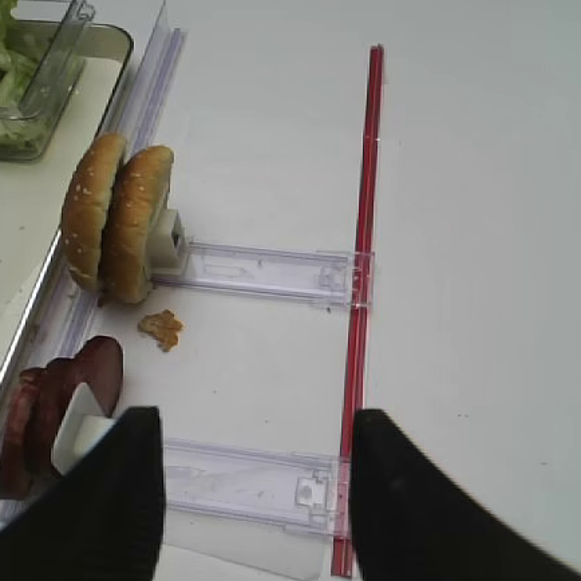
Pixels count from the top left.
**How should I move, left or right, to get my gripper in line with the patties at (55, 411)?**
Left.

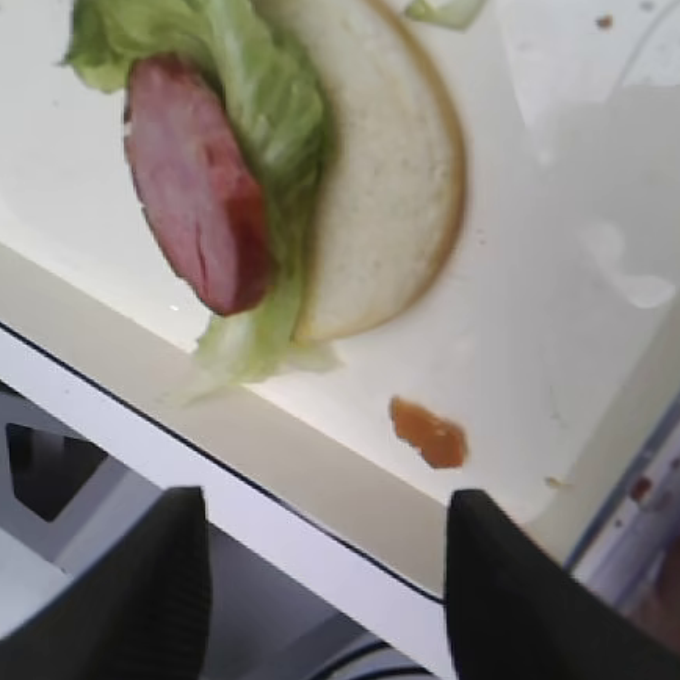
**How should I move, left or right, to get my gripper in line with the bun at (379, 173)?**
Right.

